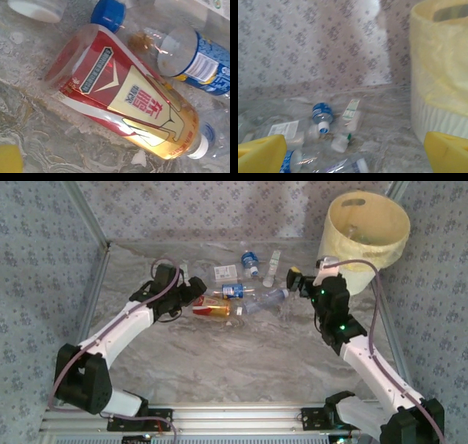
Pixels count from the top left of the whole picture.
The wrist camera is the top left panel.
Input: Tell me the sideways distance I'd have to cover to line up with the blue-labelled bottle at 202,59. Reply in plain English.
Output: Around 2.5 inches right.
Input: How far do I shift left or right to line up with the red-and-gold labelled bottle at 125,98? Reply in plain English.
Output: About 0.4 inches left.
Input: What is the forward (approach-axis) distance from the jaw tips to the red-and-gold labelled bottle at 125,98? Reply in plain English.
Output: That'd be 3.4 inches.
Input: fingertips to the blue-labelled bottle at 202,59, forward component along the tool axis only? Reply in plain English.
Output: 5.9 inches in the pointing direction.
